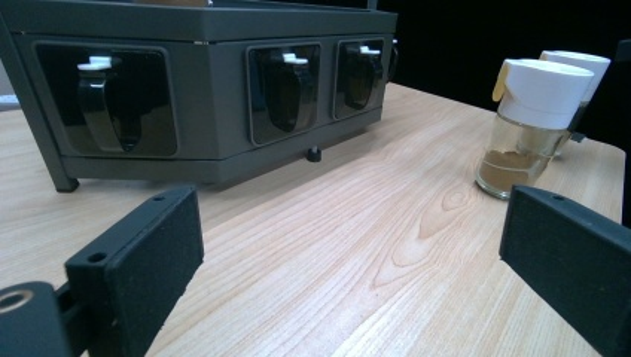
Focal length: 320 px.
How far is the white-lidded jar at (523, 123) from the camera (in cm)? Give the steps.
Actual span ≈ 5.2 cm
Edge pixels: (498, 111), (559, 141)
Span in the image = √((559 - 498)² + (141 - 111)²) = 68 px
Distance = focal length · actual span / span in the image = 320 · 5.2 / 68 = 24.5 cm
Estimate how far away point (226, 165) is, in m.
0.243
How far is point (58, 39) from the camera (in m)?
0.192
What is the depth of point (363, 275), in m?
0.197
